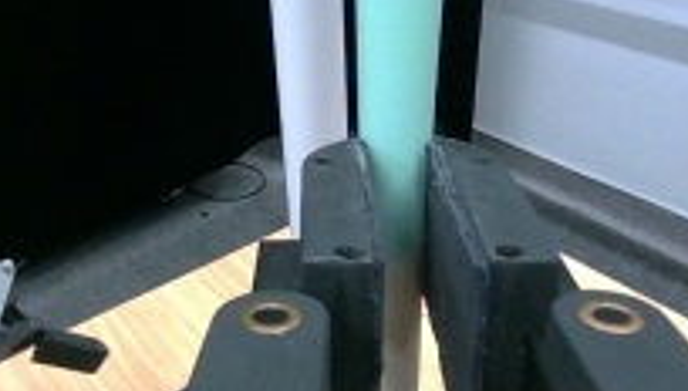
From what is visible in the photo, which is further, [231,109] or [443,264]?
[231,109]

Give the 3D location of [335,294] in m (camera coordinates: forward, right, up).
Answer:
(0.076, -0.001, -0.010)

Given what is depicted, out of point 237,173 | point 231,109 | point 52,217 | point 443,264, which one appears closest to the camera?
point 443,264

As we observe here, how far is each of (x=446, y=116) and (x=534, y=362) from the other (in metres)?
1.617

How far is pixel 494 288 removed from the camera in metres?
0.075

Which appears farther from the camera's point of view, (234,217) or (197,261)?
(234,217)

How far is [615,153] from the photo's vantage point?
172.5 cm

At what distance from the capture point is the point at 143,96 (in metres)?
1.593

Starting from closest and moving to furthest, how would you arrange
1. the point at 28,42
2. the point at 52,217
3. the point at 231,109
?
the point at 28,42, the point at 52,217, the point at 231,109

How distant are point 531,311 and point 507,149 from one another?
76.00 inches

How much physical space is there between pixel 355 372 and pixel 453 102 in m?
1.609

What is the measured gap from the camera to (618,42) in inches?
63.04

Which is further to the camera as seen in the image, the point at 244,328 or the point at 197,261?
the point at 197,261

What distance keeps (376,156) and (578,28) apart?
1.694 m

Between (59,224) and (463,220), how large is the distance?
1.634m

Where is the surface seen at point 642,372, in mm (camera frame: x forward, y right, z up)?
(62, 25, -15)

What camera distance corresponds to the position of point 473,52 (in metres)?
1.596

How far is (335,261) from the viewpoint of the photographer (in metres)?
0.075

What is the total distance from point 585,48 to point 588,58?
0.98 inches

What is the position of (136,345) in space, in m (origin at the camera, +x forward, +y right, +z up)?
(0.569, -0.160, -0.115)

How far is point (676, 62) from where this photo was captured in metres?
1.519

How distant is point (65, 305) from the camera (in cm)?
152.8

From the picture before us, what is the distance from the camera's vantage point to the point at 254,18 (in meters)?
1.698
